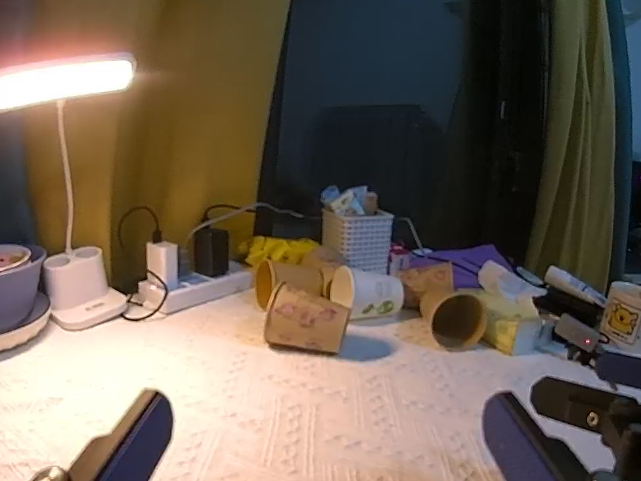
(1) The desk lamp is the target. Which way does the white cup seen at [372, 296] have to move in the image to reach it, right or left?
Solution: left
(2) Would you say the white cup is narrower than 0.029 meters? Reply YES or NO.
Solution: NO
